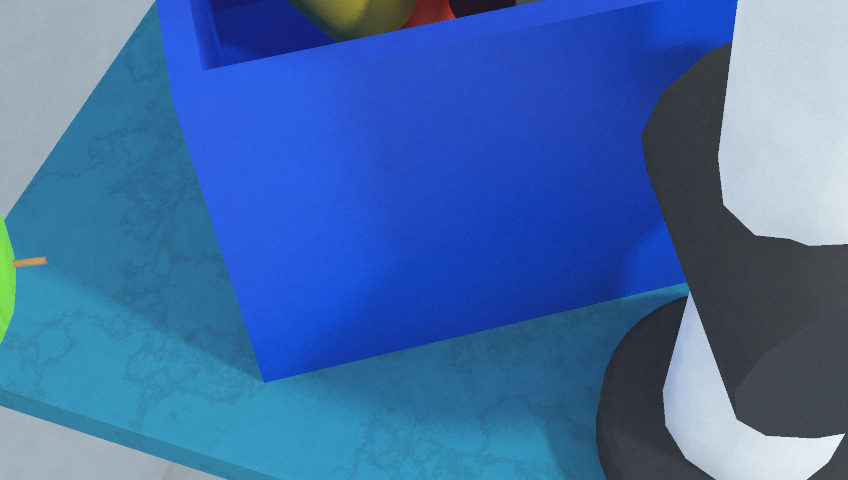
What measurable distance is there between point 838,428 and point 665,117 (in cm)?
13.5

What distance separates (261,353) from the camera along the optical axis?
1.916ft

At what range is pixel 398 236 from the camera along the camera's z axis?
53.2 cm

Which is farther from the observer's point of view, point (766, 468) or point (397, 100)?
point (766, 468)

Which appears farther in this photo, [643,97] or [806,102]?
[643,97]

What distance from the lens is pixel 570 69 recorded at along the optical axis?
0.469m

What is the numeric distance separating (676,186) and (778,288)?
2.73 inches

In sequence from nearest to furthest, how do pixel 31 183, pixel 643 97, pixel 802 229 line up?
pixel 802 229 < pixel 643 97 < pixel 31 183

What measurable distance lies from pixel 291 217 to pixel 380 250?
5.4 centimetres

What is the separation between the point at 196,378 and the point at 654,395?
9.44 inches

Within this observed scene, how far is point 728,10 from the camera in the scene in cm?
46.4

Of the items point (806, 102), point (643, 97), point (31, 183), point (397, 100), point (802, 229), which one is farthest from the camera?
point (31, 183)

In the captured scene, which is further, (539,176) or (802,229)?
(539,176)

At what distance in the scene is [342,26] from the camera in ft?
2.157

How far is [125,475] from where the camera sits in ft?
4.769

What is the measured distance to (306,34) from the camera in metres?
0.754

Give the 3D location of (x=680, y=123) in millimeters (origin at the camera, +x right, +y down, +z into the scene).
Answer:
(96, -44, 428)

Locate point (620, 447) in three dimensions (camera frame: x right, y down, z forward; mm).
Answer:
(93, 98, 540)

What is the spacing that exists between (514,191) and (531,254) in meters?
0.056

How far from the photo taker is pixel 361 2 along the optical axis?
0.641m

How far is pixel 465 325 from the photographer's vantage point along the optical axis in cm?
61.2

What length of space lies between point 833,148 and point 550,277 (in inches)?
10.73

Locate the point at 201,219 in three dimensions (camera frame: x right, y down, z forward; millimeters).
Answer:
(-131, -12, 673)
